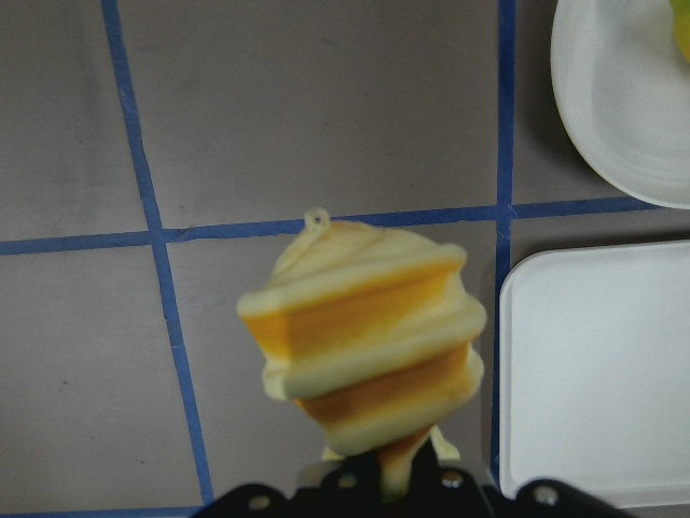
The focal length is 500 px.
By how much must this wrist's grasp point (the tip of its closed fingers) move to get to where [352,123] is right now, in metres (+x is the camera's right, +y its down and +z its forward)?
(-0.009, -0.144, 0.161)

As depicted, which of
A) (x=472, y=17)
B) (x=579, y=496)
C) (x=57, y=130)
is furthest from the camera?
(x=57, y=130)

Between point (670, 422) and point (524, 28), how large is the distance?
0.31 metres

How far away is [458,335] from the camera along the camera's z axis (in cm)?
11.6

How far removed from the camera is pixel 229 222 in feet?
1.13

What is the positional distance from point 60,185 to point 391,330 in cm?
30.8

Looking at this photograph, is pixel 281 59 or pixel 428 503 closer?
pixel 428 503

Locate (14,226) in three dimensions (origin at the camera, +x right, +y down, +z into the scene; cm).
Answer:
(-23.1, -2.3, 34.6)

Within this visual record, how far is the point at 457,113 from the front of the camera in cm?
31.9

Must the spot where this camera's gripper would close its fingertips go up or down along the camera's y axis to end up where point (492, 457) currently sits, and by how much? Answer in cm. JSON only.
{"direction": "down", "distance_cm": 10.1}

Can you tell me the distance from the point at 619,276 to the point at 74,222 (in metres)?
0.38

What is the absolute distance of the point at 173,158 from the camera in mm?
330

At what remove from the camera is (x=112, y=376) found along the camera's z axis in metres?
0.38

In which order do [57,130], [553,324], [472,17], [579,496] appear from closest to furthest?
[579,496] → [472,17] → [57,130] → [553,324]

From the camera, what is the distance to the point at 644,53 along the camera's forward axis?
0.30 metres

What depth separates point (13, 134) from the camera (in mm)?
326

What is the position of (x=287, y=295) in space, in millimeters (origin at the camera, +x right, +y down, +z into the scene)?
(-13, 8, 113)

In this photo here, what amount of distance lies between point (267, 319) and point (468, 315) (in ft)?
0.15

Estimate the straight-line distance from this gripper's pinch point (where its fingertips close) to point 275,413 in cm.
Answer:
24.9

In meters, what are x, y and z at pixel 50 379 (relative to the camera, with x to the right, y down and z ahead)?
(-0.228, 0.092, 0.384)

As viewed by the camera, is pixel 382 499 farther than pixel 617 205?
No

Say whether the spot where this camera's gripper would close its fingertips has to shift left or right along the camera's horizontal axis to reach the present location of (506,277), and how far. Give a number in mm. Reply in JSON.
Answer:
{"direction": "right", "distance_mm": 99}

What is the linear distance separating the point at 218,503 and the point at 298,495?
0.062 feet

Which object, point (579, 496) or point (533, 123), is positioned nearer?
point (579, 496)

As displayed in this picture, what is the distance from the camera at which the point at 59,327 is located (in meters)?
0.37

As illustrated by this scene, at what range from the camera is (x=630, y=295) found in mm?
354

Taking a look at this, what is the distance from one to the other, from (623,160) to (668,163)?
0.03 meters
